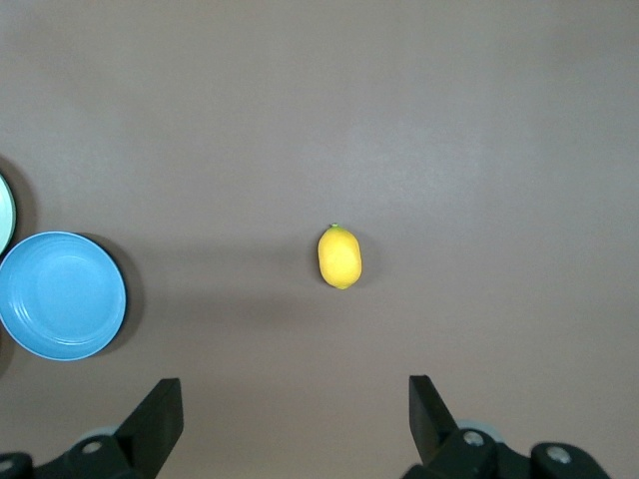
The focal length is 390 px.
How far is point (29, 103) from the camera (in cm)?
57.4
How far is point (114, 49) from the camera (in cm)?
56.2
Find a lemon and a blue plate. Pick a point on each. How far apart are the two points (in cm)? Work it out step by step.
Lemon: pixel (337, 248), depth ≈ 53.4 cm
Blue plate: pixel (63, 299), depth ≈ 59.3 cm
Gap across the image ≈ 43.0 cm
Depth gap = 59.3 - 53.4 = 5.9 cm
Straight-line distance = √(gap across the image² + depth gap²) = √(43.0² + 5.9²) = 43.4 cm
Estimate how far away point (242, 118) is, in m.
0.566
